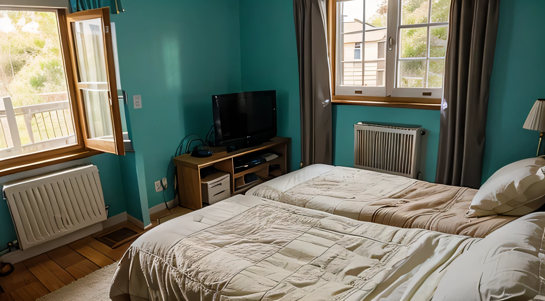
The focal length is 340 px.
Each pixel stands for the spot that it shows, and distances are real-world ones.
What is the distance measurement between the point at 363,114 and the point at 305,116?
613mm

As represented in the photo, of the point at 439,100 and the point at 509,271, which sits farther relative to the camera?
the point at 439,100

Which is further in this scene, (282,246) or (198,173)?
(198,173)

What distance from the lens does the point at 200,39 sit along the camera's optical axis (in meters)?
3.73

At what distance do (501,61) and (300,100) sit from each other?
1.83 metres

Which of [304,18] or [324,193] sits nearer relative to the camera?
[324,193]

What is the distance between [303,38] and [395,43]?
3.07ft

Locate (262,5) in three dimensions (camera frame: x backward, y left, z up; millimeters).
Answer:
(-3932, 115, 1673)

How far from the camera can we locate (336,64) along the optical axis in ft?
12.0

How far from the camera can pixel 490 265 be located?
1131mm

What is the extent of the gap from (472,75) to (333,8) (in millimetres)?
1533

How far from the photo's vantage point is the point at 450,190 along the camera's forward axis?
236 centimetres

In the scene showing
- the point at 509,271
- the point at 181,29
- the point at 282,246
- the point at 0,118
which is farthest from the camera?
the point at 181,29

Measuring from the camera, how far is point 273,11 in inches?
152

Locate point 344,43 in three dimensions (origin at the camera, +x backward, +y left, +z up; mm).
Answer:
(-3602, -763, 1130)

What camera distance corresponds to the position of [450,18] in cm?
277

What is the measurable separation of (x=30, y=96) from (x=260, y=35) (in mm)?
2395

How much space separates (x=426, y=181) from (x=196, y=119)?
8.02 feet

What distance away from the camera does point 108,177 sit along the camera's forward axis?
10.5 ft

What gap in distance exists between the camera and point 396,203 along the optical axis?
7.13 ft

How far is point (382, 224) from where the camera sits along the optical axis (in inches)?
74.9

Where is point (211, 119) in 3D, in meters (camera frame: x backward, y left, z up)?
(-3.95, 0.71, 0.36)

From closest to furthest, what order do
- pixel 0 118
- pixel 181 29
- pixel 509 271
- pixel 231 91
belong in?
pixel 509 271 < pixel 0 118 < pixel 181 29 < pixel 231 91
